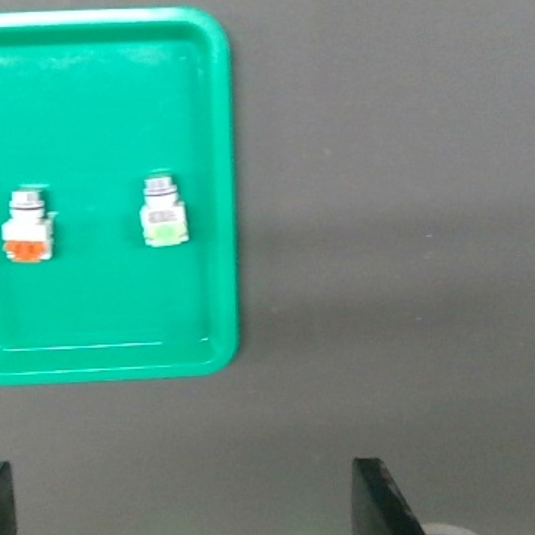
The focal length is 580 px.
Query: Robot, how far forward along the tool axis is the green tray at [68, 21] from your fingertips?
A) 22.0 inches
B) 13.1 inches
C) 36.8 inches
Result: B
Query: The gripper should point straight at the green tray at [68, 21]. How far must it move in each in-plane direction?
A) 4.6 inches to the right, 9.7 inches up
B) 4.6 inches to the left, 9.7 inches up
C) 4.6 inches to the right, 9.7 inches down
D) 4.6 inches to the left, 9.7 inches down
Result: B
